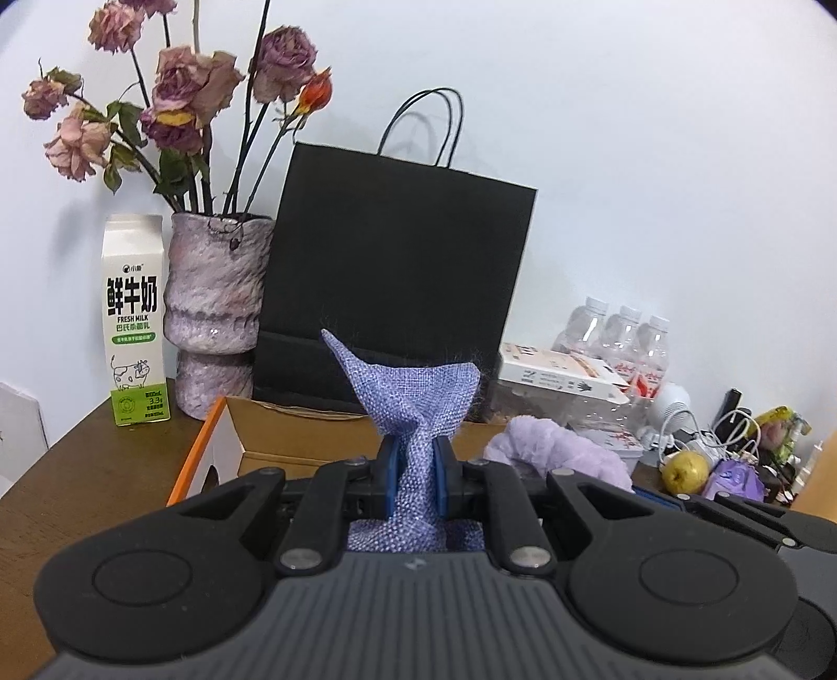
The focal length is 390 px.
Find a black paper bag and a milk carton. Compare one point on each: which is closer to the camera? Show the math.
Black paper bag: at (398, 272), depth ≈ 38.0 cm
Milk carton: at (135, 319), depth ≈ 33.2 cm
Compare the depths: 33.2 < 38.0
Closer: milk carton
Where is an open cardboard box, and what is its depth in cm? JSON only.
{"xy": [293, 434], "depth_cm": 37.9}
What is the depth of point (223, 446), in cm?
32.2
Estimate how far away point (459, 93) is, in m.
0.418
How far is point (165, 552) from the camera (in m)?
0.051
